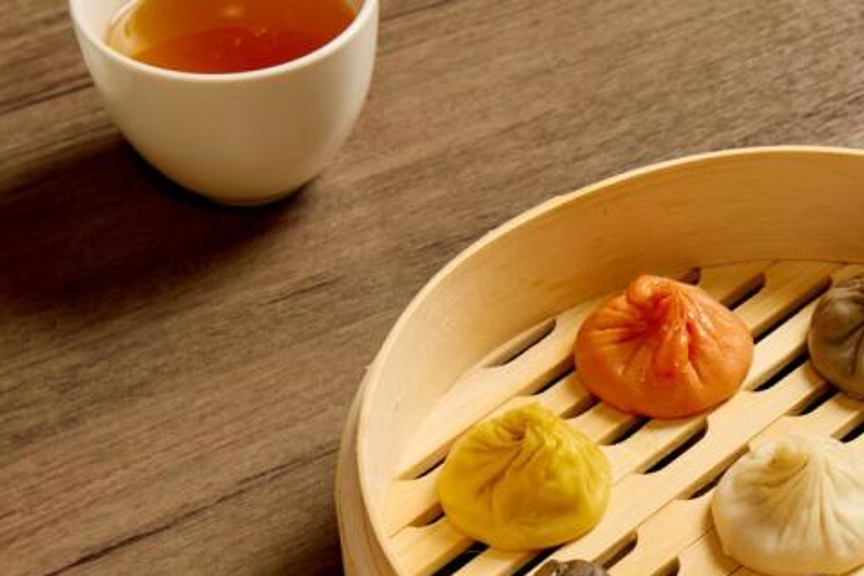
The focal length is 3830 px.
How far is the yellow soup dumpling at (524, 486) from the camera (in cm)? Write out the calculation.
Edge pixels: (437, 476), (613, 476)
Real size ~ 4.7 cm
Size in pixels = 613 - 437 = 176 px
Depth = focal length * real size / size in pixels = 3830 * 4.7 / 176 = 102.3 cm
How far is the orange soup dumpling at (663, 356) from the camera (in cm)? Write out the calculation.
Edge pixels: (573, 348), (753, 347)
Real size ~ 5.0 cm
Size in pixels = sqrt((753 - 573)**2 + (348 - 347)**2) = 180 px
Depth = focal length * real size / size in pixels = 3830 * 5.0 / 180 = 106.4 cm
